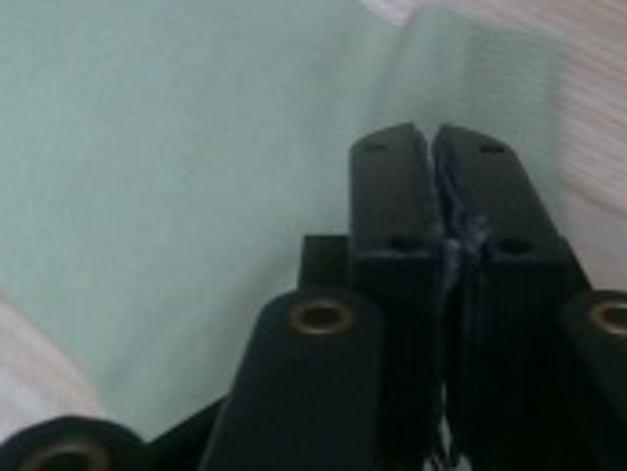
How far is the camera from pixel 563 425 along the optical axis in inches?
2.96

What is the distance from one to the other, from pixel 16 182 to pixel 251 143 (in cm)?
4.3

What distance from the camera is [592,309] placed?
0.075m

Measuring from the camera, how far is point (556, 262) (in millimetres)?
76

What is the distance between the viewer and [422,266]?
0.256 ft

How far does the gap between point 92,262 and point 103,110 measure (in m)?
0.028

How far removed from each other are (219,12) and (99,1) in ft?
0.077

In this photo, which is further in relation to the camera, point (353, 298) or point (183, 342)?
point (183, 342)

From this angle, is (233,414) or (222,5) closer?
(233,414)

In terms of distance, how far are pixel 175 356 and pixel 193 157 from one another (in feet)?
0.113

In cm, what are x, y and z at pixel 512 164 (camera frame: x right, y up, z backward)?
(2.4, 0.9, -9.4)

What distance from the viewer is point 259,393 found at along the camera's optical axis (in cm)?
6.5

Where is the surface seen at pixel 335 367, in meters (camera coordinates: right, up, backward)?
(0.002, -0.011, -0.068)

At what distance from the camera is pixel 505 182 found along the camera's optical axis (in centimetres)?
9.0

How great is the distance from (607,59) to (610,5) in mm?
11

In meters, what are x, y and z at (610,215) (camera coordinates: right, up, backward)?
(0.050, 0.003, -0.130)

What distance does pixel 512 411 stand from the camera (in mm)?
80

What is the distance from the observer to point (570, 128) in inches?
5.26

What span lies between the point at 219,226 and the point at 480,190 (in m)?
0.060

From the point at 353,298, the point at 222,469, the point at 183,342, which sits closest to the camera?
the point at 222,469

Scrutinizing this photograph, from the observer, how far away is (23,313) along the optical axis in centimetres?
13.7

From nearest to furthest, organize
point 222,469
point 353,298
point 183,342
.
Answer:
1. point 222,469
2. point 353,298
3. point 183,342
